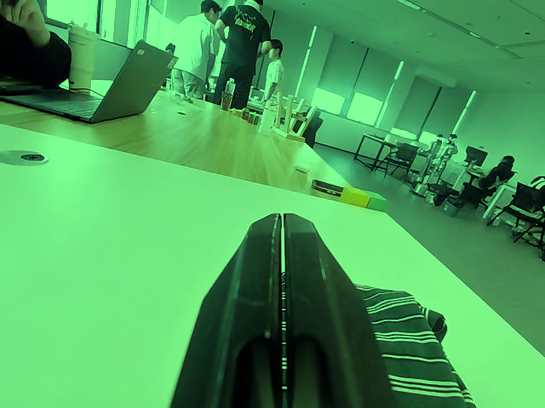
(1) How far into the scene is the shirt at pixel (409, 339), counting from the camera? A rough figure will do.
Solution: 197 millimetres, roughly.
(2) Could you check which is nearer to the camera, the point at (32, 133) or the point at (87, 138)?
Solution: The point at (32, 133), it seems.
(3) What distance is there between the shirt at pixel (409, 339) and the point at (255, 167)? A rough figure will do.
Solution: Roughly 632 millimetres in a straight line.
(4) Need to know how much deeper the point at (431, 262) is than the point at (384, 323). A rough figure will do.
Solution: 254 millimetres.
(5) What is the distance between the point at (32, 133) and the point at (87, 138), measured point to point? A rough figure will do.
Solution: I'd say 87 millimetres.
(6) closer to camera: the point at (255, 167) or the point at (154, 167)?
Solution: The point at (154, 167) is the nearer one.
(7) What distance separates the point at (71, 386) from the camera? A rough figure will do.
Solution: The camera is 159 millimetres from the point at (71, 386).
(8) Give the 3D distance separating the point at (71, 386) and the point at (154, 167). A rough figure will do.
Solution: It comes to 400 millimetres.
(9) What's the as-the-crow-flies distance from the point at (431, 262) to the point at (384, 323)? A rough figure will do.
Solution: Best guess: 317 millimetres.
